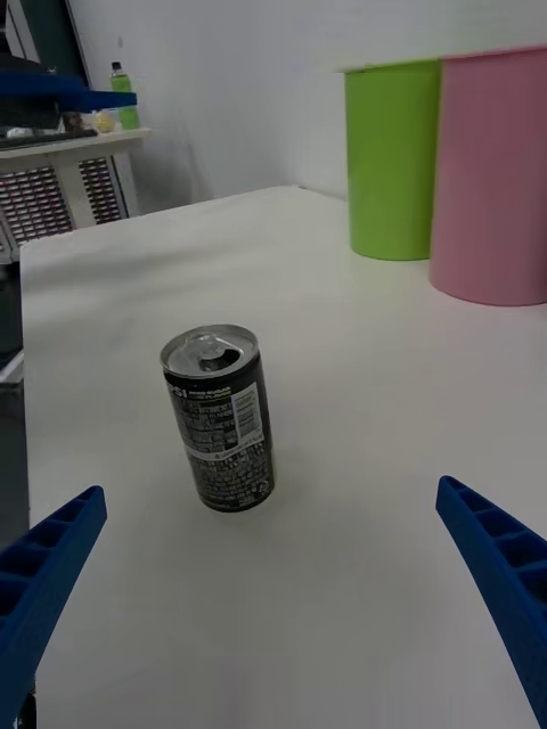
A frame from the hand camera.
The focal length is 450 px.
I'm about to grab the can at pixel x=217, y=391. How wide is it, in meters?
It measures about 0.05m.
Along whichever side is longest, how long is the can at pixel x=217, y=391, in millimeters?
Roughly 111mm.
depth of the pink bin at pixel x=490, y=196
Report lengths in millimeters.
Looks like 408mm.
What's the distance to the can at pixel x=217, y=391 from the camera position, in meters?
The depth is 0.22m.
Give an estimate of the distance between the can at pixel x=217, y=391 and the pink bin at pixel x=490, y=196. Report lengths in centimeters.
Approximately 34cm.
